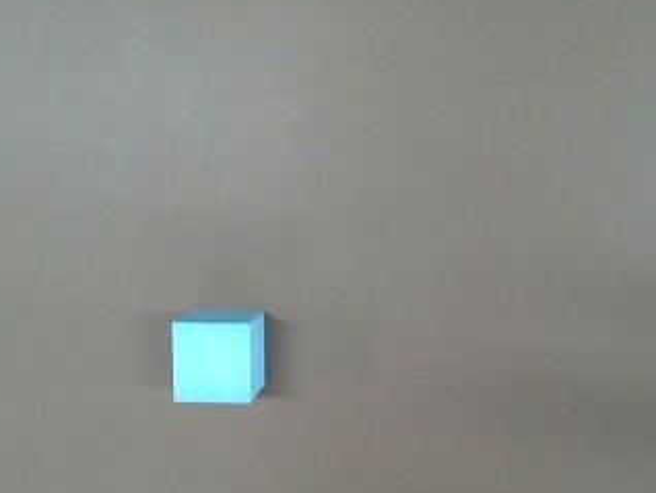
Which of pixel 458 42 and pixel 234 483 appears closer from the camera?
pixel 458 42

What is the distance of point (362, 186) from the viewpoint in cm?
63.3

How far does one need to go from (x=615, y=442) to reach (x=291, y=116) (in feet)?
1.202

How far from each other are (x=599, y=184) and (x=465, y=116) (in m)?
0.116

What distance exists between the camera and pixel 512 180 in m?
0.622

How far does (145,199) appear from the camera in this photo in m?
0.650

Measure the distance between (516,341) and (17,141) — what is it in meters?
0.435

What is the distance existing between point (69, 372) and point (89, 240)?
0.371 feet

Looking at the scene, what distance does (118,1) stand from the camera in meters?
0.640

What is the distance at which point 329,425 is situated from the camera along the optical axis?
2.138 ft

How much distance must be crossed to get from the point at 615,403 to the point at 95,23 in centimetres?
51.2

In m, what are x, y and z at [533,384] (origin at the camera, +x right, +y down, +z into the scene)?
(0.164, 0.111, 0.634)

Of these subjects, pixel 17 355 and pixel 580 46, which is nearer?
pixel 580 46

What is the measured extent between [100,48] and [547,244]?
387 millimetres

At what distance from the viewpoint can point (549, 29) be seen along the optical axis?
61.1cm

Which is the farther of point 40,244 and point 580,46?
point 40,244

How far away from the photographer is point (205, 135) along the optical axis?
0.641 m

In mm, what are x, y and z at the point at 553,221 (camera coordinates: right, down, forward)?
(176, -19, 622)

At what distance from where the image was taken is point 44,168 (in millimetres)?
656

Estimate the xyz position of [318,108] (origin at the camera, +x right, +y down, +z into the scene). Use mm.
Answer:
(-7, -108, 632)

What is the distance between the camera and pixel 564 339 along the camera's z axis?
2.062 ft
